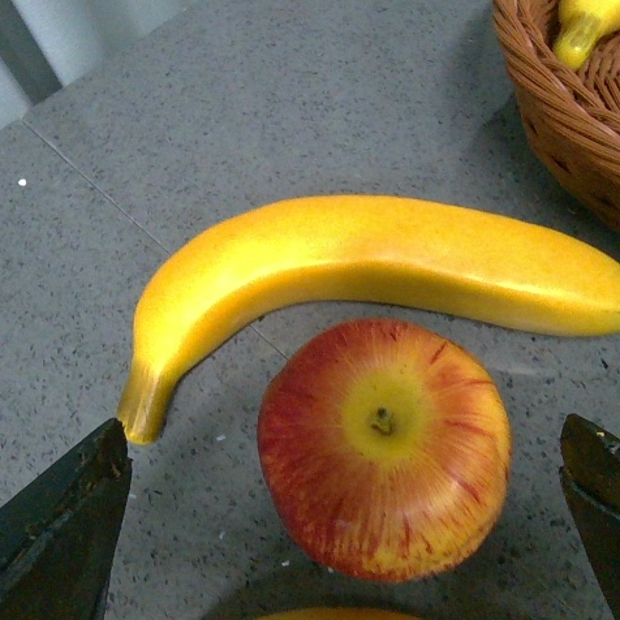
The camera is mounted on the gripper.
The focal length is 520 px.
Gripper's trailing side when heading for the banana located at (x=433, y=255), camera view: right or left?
left
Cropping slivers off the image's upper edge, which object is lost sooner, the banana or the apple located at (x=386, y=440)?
the banana
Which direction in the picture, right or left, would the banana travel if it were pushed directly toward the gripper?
left
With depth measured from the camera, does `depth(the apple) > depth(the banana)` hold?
no
